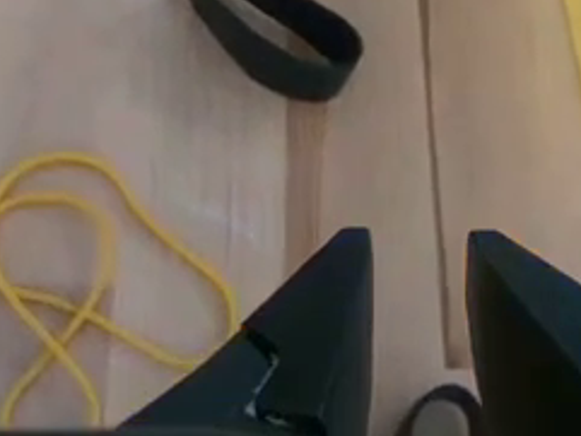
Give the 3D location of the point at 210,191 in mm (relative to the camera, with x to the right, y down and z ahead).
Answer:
(-21, -8, 218)

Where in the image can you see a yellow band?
(78, 263)

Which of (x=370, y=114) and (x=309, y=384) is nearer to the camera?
(x=309, y=384)

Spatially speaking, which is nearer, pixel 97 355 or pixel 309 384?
pixel 309 384

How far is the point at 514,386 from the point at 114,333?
0.440 feet

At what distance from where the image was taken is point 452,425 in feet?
0.689

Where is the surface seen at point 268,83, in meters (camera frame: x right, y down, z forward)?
(-0.006, -0.039, 0.227)

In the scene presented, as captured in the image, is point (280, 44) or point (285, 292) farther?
point (280, 44)

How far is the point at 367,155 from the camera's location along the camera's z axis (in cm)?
22.9

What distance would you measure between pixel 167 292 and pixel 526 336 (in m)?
0.137

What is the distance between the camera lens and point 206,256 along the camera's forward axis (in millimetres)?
212

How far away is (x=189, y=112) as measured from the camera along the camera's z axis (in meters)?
0.223

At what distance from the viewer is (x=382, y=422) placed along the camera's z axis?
20.7 centimetres

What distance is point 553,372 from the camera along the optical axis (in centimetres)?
7.6

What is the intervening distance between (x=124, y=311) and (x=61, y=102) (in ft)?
0.197

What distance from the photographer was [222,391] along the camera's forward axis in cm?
6.4

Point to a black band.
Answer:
(276, 22)

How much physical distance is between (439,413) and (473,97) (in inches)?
3.78

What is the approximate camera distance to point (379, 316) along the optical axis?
21.5cm

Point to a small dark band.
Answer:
(425, 429)
